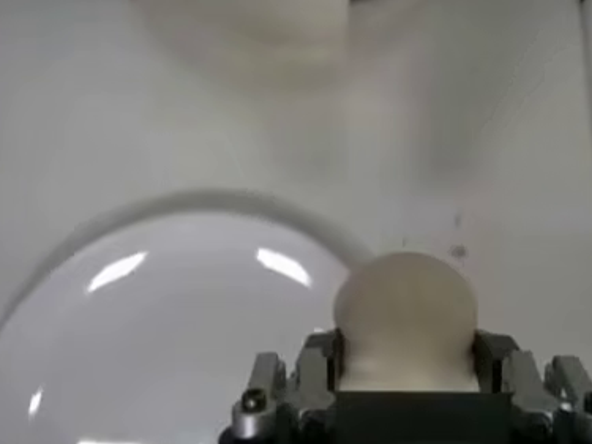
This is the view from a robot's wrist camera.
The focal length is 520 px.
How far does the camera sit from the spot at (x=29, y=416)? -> 39.3 centimeters
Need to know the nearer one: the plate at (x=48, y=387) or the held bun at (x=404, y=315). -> the held bun
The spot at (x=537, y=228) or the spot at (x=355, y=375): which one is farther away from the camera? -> the spot at (x=537, y=228)
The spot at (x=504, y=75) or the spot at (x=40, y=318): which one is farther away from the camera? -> the spot at (x=504, y=75)
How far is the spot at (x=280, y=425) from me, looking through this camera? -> 15.2 centimeters
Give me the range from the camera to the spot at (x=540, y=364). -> 42.2 centimeters
